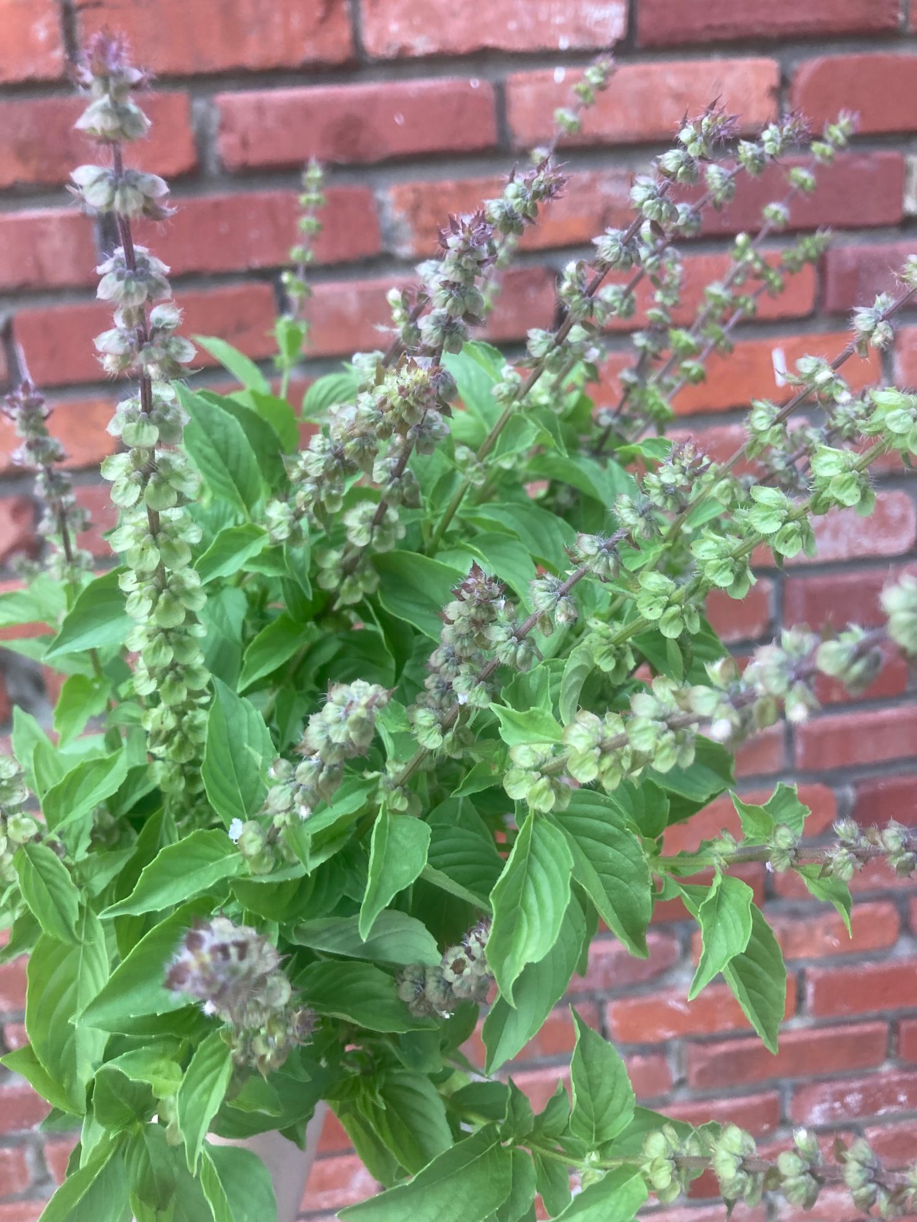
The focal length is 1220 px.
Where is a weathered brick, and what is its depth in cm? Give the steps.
Position in the image: (356, 122)
Endpoints: (219, 132), (493, 112)
Span in pixels = sqrt((493 - 219)^2 + (132 - 112)^2) = 275 px
Physical span: about 18.1 cm
Depth = focal length * physical span / span in pixels = 1220 * 18.1 / 275 = 80.3 cm
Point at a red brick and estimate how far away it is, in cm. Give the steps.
Position in the image: (749, 373)
Endpoints: (598, 397), (874, 353)
Span in pixels = sqrt((874 - 598)^2 + (397 - 353)^2) = 279 px
Physical span: about 20.5 cm
Depth = focal length * physical span / span in pixels = 1220 * 20.5 / 279 = 89.6 cm
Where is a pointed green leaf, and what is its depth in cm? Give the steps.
Position in the image: (528, 900)
Endpoints: (504, 996), (548, 820)
Span in pixels = sqrt((548 - 504)^2 + (996 - 820)^2) = 181 px
Physical span: about 6.8 cm
Depth = focal length * physical span / span in pixels = 1220 * 6.8 / 181 = 45.8 cm
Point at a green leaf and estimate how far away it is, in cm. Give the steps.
Position in the image: (65, 1001)
Endpoints: (69, 1108), (84, 908)
Span in pixels = sqrt((84 - 69)^2 + (1108 - 908)^2) = 201 px
Physical span: about 8.6 cm
Depth = focal length * physical span / span in pixels = 1220 * 8.6 / 201 = 52.2 cm
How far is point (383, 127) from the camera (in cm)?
81.2
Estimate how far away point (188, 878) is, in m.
0.478
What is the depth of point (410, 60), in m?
0.802
